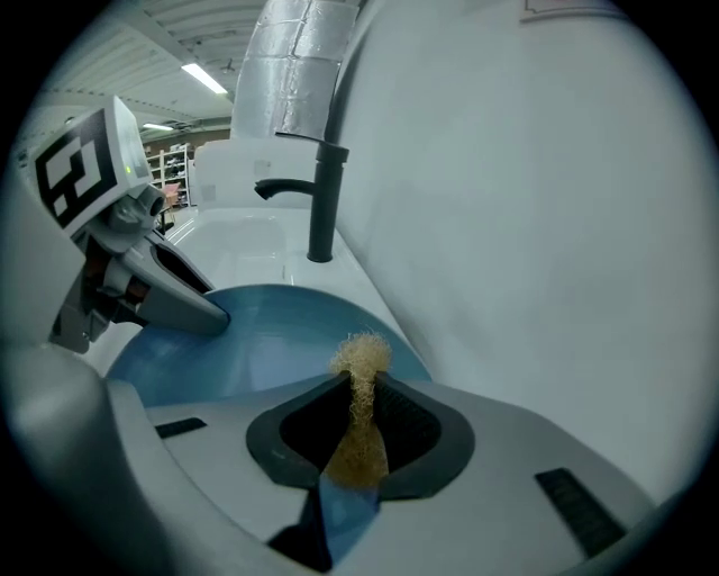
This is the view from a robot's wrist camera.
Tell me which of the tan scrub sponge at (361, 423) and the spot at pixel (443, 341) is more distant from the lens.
the spot at pixel (443, 341)

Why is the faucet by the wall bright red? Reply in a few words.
It isn't red; it's black.

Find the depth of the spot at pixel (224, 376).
10.7 cm

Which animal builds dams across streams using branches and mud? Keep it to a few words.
The beaver

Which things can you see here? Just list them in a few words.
Faucet, blue plate, scrubber, robot gripper, silver duct, shelves

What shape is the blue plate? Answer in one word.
Round

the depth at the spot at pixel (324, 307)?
15.7 cm

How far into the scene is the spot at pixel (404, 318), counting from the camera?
21.7 cm

